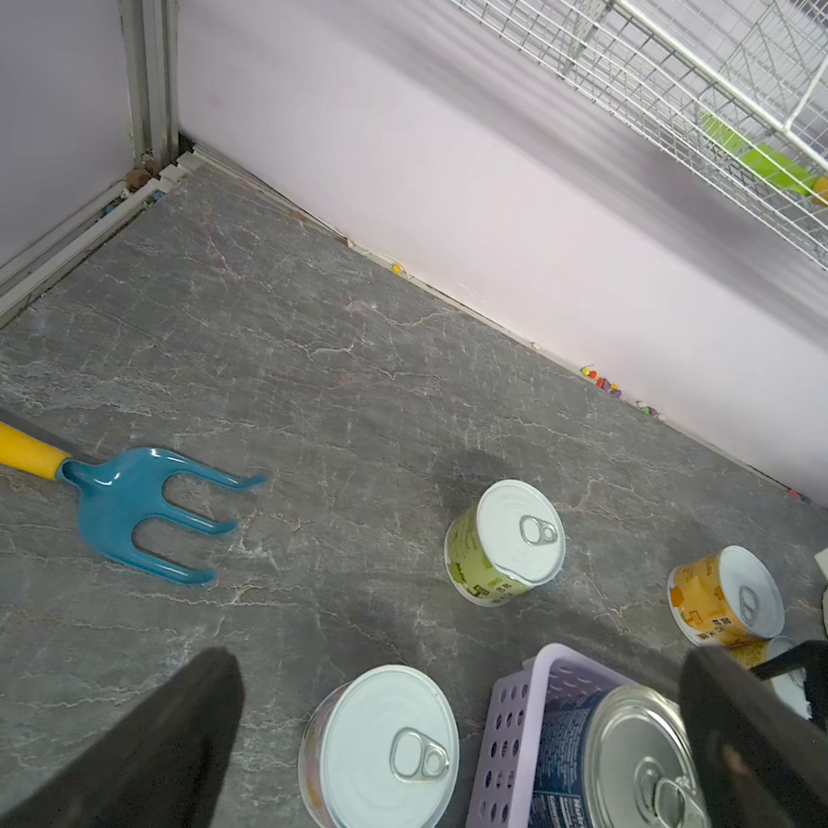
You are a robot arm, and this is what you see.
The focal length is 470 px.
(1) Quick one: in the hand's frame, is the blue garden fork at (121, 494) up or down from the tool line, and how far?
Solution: down 9.2 centimetres
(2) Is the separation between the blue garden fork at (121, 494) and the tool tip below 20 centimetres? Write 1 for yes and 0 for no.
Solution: 0
